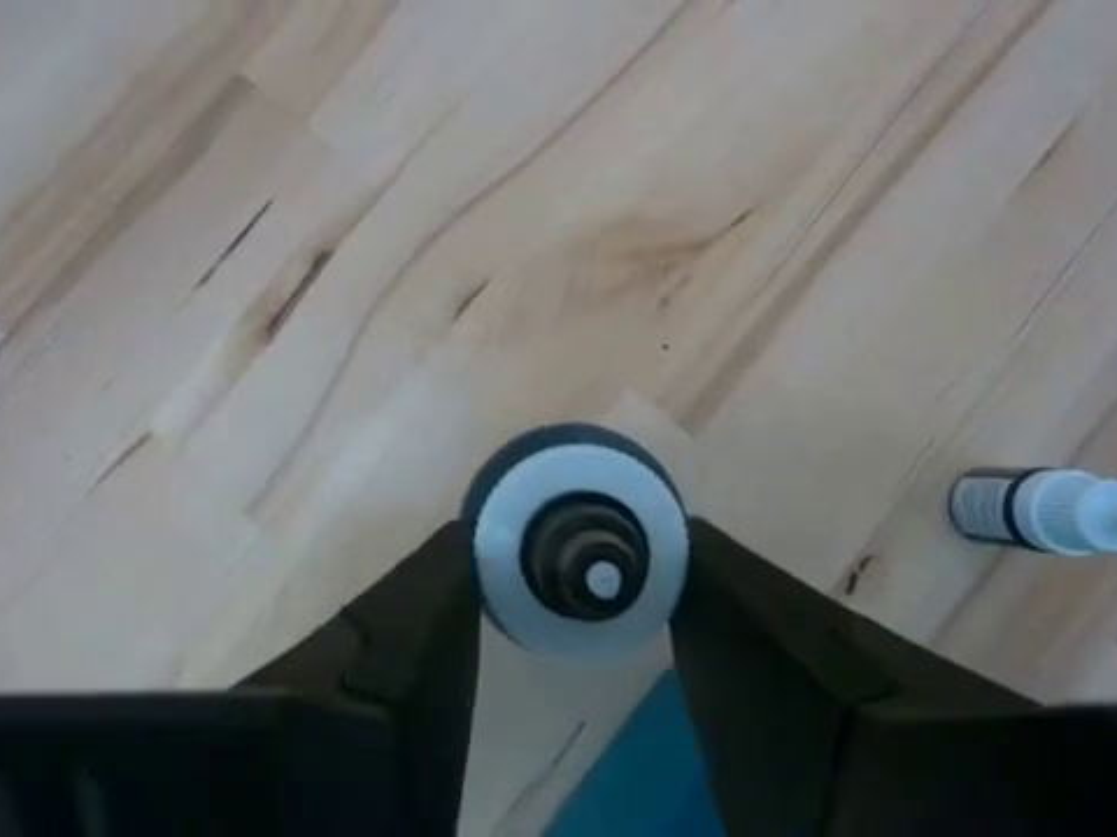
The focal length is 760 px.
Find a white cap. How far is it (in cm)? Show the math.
Position in the image: (1083, 514)
Edges: (1090, 475), (1090, 552)
Size in the image = 552 - 475 = 77 px
Physical size: about 1.5 cm
Depth = focal length * physical size / size in the image = 760 * 1.5 / 77 = 14.8 cm
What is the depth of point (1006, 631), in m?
0.183
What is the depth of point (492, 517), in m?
0.096
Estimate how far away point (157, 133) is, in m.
0.196
